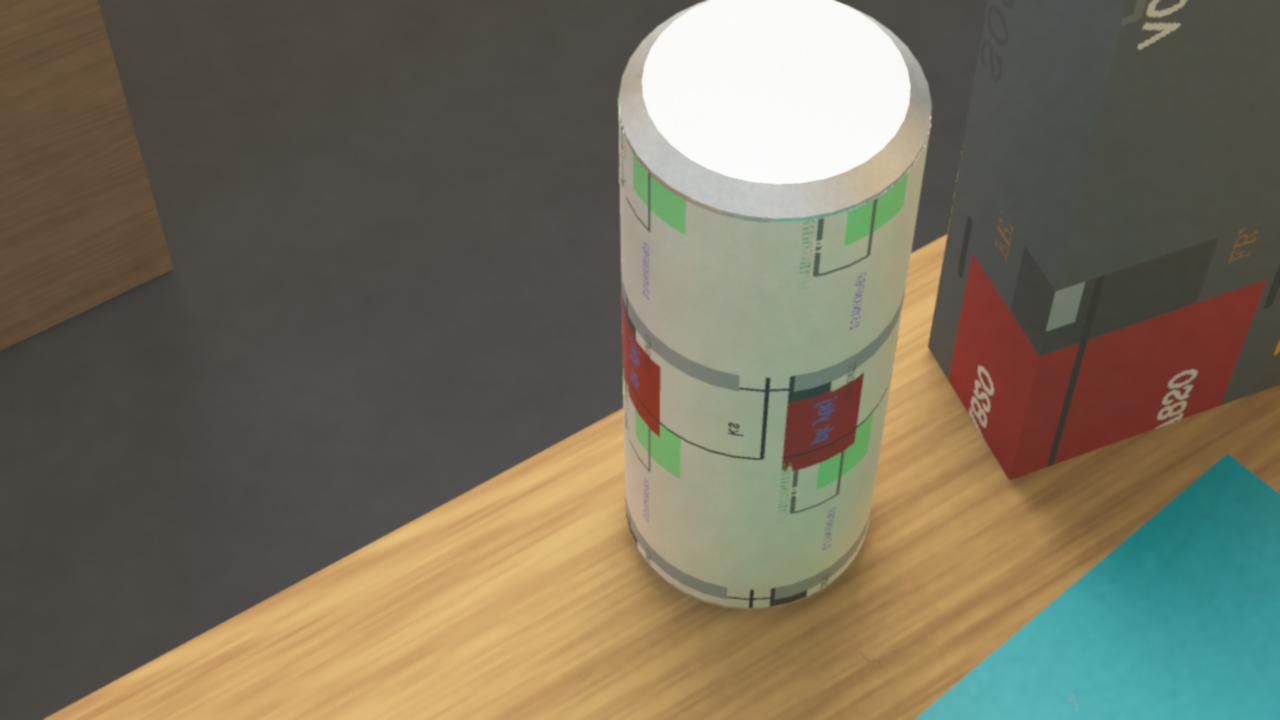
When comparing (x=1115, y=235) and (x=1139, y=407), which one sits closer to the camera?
(x=1115, y=235)

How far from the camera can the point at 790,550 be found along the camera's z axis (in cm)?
42.9

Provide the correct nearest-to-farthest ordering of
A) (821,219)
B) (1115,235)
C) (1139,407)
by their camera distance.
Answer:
(821,219), (1115,235), (1139,407)

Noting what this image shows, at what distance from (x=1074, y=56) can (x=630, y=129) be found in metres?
0.083

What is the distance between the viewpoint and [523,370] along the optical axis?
162.9 cm

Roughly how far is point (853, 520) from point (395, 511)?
114.2 centimetres

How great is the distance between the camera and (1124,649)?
0.444 meters

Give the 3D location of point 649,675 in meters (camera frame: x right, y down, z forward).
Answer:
(0.002, 0.065, 0.441)

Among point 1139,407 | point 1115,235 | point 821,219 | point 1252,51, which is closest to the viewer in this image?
point 821,219

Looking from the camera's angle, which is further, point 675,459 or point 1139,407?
point 1139,407

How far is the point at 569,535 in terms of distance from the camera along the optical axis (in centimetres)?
46.2

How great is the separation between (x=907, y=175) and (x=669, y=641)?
0.135m

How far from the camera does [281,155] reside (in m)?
1.763

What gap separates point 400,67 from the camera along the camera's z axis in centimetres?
182.3

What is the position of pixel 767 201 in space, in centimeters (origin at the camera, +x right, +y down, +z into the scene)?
(2.1, -2.6, 34.5)

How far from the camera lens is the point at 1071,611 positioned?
1.475ft

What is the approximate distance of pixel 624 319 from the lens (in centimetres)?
40.1

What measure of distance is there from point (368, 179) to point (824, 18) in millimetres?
1406

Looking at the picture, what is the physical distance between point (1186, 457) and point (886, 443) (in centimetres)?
6.7

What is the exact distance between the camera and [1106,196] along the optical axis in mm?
396

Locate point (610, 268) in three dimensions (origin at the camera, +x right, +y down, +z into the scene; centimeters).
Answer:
(-2.3, -7.3, 168.9)

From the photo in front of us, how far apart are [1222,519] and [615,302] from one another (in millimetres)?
1217

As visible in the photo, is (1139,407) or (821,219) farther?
(1139,407)
